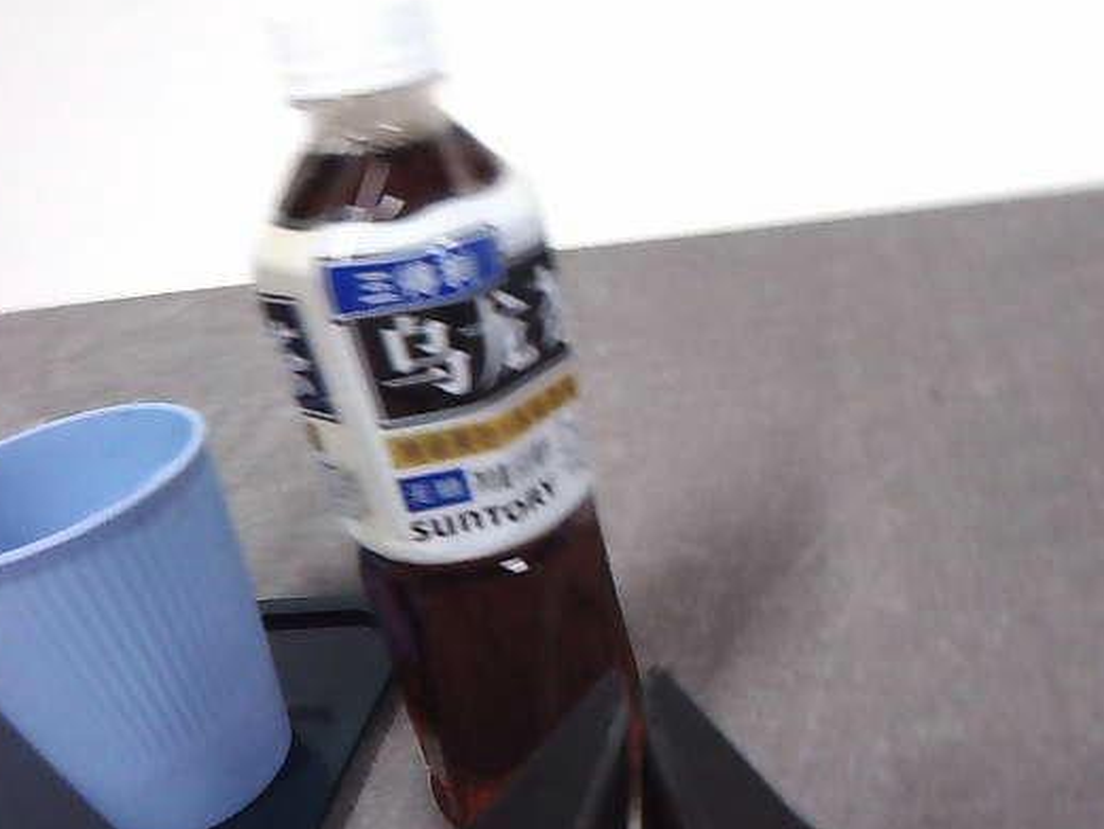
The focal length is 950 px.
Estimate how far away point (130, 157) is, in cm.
70.6
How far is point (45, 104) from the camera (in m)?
0.690
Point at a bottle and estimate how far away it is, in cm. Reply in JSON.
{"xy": [407, 283], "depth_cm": 17.8}
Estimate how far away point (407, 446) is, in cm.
19.3
